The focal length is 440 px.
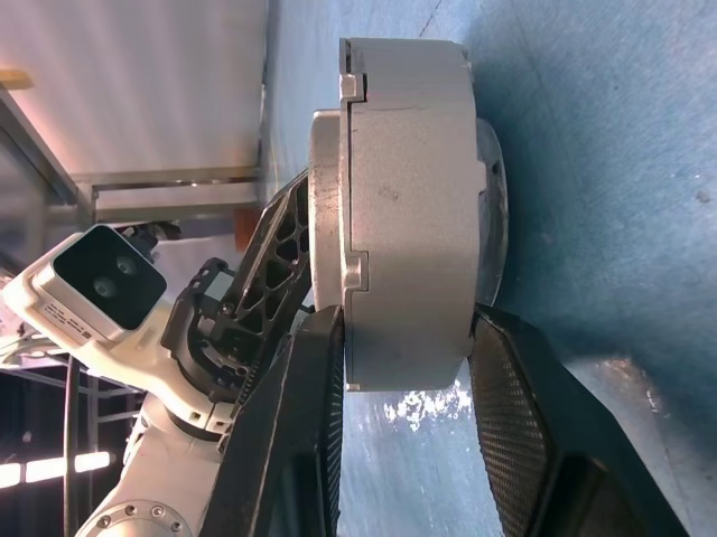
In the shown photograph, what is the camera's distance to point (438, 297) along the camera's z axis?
87 mm

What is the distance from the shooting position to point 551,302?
0.107 meters

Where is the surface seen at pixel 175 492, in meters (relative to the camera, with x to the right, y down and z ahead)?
(-0.084, 0.106, 0.206)

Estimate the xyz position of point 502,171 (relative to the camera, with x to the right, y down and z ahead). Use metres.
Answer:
(0.036, -0.024, 0.108)

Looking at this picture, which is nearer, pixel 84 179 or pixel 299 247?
pixel 299 247

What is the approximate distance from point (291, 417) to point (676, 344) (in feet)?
0.225

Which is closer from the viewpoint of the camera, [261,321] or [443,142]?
[443,142]

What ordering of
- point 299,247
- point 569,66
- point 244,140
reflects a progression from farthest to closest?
point 244,140, point 299,247, point 569,66

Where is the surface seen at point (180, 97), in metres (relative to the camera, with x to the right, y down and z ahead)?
(-0.316, -0.314, 0.804)

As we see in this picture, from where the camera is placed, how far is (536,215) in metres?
0.109

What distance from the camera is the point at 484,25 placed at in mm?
126

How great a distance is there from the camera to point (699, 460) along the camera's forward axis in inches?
3.02

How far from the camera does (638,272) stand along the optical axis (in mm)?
84

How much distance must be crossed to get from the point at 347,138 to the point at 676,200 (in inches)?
2.37

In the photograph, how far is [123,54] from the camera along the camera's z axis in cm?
71.0

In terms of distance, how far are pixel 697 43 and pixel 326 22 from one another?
10.50 inches

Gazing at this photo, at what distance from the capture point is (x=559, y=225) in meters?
0.102

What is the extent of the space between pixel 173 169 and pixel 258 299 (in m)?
0.885

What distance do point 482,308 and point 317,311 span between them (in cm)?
3.4

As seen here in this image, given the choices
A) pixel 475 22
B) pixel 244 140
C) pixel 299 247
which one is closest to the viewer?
pixel 475 22

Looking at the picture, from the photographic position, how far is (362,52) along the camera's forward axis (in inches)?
3.78

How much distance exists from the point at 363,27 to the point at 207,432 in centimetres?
21.7

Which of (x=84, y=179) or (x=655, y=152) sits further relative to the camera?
(x=84, y=179)
